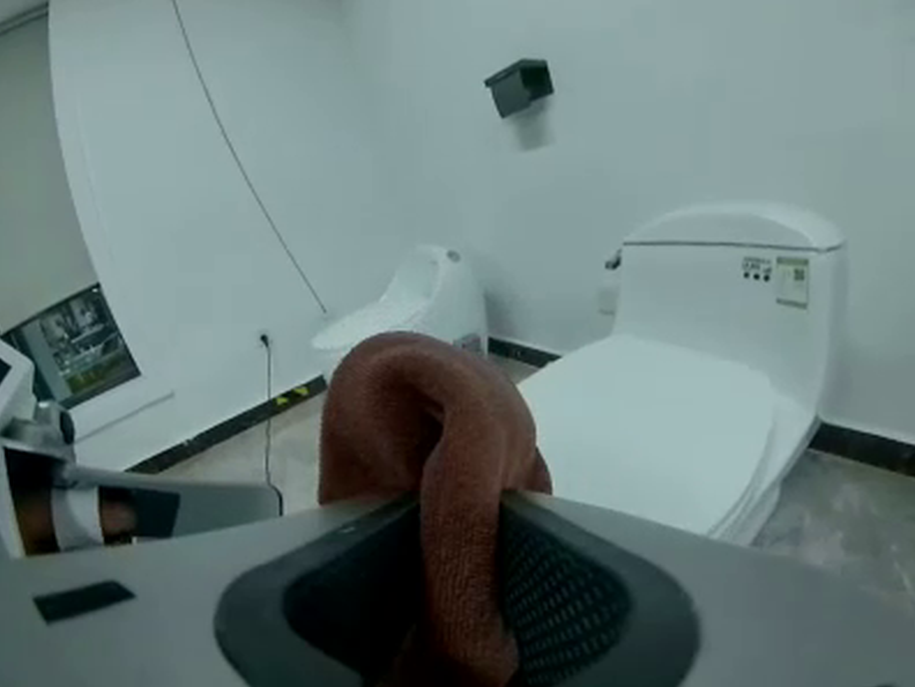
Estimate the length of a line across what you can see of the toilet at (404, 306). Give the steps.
True size ≈ 53.5 cm
Endpoints: (345, 316), (482, 293)
Size in pixels = sqrt((482 - 345)^2 + (316 - 293)^2) = 139 px
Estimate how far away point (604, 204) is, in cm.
96.9
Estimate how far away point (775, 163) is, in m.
0.569
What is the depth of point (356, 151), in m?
1.792
